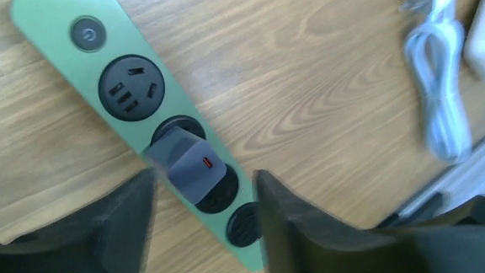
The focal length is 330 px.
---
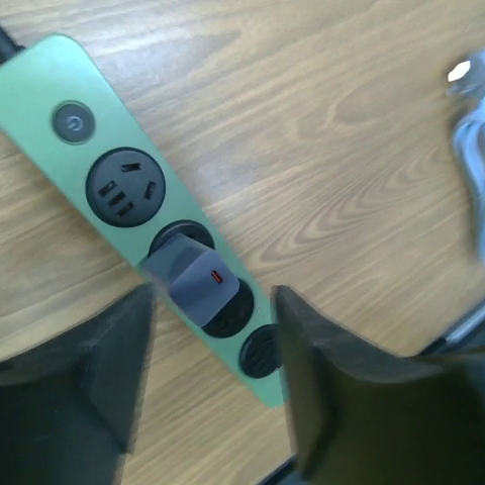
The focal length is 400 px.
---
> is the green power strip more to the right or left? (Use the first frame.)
left
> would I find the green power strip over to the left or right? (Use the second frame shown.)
left
